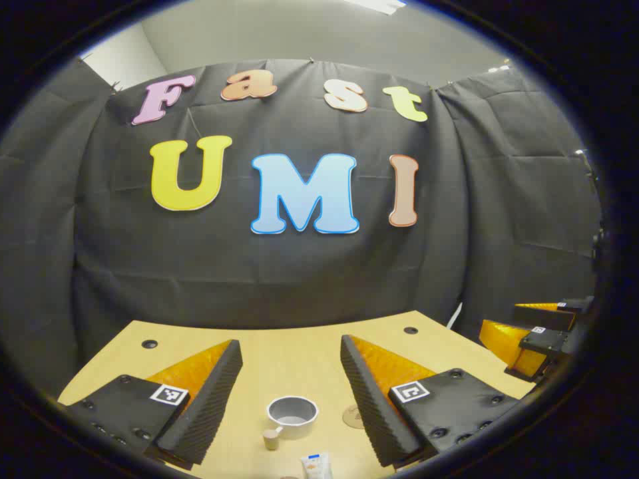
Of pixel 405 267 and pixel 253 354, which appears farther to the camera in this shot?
pixel 405 267

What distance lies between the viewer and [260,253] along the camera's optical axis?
748 millimetres

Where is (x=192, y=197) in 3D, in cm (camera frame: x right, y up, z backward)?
(-48.3, 18.8, -70.2)

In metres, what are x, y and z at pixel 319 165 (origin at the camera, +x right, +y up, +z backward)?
(0.008, 0.331, -0.800)

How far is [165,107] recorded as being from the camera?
66.9 centimetres

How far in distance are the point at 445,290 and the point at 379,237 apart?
1.558 ft

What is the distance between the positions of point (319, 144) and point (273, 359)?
2.963 ft

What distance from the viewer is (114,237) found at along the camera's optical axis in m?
0.614

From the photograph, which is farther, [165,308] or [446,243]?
[446,243]

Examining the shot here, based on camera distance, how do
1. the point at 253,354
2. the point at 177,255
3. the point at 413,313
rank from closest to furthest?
the point at 253,354 → the point at 177,255 → the point at 413,313

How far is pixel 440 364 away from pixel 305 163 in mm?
925

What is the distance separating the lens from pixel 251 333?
2.183 ft

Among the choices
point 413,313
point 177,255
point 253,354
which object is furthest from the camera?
point 413,313

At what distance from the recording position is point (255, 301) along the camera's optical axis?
0.735 metres

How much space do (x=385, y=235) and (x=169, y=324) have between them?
997mm

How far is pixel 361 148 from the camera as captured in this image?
2.764ft

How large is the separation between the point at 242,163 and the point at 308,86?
605 mm

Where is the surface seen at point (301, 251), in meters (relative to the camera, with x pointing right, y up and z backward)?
(-0.064, -0.049, -0.776)

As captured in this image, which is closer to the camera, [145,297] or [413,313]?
[145,297]

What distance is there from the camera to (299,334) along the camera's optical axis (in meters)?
0.695

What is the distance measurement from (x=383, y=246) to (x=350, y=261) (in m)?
0.157

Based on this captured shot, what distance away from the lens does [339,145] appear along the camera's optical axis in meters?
0.816

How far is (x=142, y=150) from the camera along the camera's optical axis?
2.124 ft
